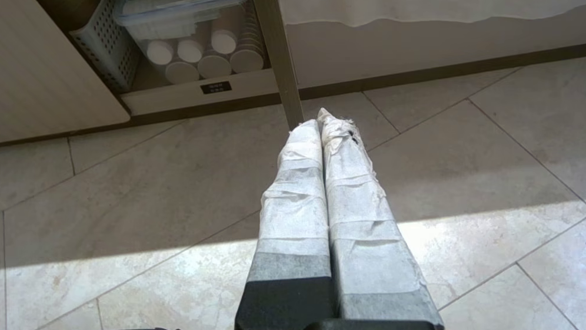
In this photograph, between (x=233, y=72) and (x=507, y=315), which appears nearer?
(x=507, y=315)

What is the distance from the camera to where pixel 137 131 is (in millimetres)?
992

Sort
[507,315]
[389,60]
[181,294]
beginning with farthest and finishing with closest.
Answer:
[389,60]
[181,294]
[507,315]

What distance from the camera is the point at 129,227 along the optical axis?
844 millimetres

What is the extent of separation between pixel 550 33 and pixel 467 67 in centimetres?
18.0

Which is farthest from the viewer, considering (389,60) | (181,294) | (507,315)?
(389,60)

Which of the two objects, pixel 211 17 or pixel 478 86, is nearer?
pixel 211 17

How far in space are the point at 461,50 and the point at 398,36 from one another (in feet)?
0.539

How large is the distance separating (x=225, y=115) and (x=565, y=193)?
76.5cm

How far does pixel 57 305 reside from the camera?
0.773 m

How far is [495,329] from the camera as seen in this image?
2.064ft

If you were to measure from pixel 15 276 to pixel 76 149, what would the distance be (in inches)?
13.14

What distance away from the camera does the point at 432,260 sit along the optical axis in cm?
70.4

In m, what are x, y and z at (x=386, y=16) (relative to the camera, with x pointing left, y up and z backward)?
(-0.177, 0.283, -0.709)

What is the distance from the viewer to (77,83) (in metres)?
0.819

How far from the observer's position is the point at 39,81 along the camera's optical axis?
80.4 centimetres

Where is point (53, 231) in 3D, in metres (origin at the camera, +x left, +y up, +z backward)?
(0.556, -0.153, -0.870)

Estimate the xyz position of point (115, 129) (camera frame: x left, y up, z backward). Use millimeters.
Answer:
(480, 95, -1007)

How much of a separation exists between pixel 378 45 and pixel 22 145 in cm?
98.7

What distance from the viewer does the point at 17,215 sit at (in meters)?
0.910

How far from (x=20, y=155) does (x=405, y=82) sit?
3.414 feet

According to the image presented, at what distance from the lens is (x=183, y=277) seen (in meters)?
0.762
